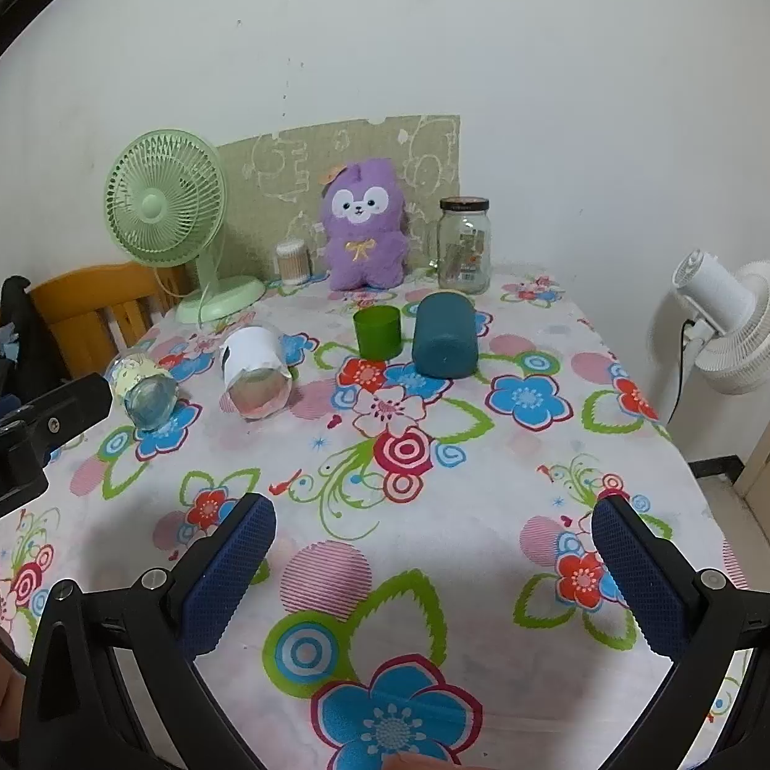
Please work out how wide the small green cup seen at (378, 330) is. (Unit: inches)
2 inches.
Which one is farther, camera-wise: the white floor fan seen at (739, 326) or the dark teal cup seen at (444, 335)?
The white floor fan.
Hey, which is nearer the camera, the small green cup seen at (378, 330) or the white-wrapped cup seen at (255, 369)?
The white-wrapped cup.
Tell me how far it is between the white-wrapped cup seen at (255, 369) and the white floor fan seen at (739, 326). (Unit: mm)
747 millimetres.
